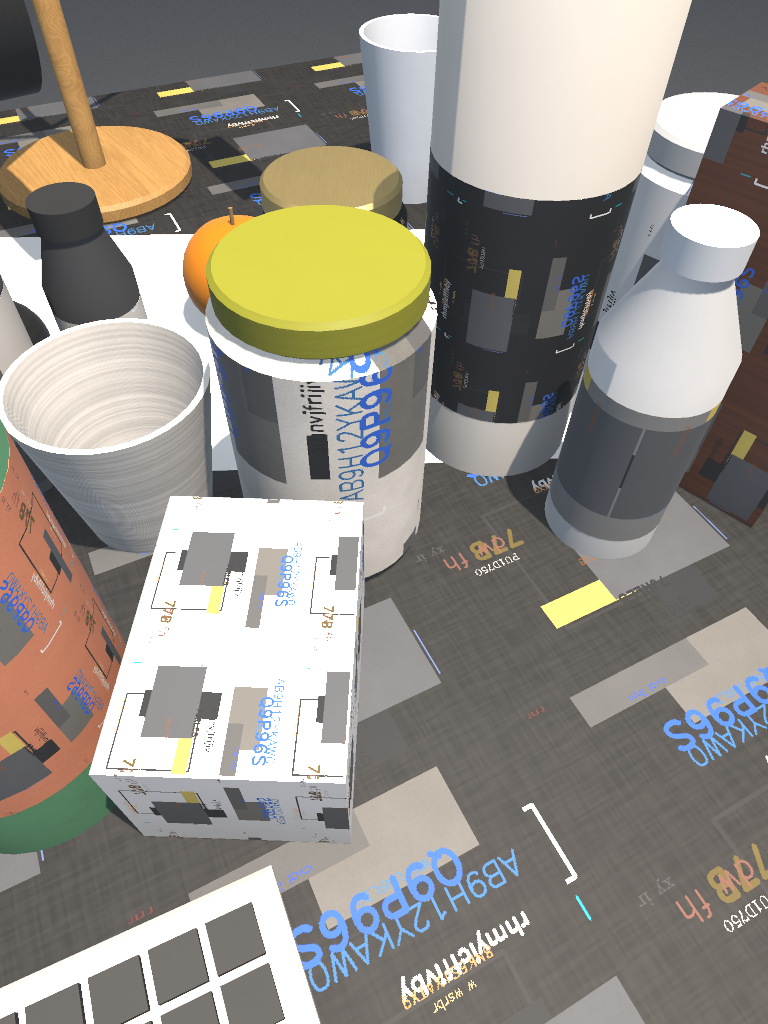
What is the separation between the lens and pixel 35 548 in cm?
18.8

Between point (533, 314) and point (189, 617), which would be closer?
point (189, 617)

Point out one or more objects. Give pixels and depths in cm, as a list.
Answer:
- jar [327, 363]: 23.7 cm
- bottle [652, 386]: 26.8 cm

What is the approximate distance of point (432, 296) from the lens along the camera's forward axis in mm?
268

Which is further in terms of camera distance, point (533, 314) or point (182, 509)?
point (533, 314)

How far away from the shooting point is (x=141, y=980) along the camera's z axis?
0.223 m

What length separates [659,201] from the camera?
0.336 m

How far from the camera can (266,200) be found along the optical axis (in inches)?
13.74

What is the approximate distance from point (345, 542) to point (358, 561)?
0.033 feet

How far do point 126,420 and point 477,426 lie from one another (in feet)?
0.596

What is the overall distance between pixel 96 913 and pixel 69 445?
0.206 metres

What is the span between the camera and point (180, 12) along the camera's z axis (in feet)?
9.113

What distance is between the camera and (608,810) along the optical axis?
0.274 meters

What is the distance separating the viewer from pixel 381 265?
0.247m

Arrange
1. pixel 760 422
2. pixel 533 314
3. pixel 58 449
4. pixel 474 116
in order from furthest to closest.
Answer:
pixel 760 422
pixel 533 314
pixel 58 449
pixel 474 116

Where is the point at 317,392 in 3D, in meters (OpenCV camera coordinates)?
(-0.023, -0.041, 0.241)

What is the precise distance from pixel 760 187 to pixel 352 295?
169 millimetres

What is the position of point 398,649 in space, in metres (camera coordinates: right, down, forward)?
(0.007, 0.062, 0.317)
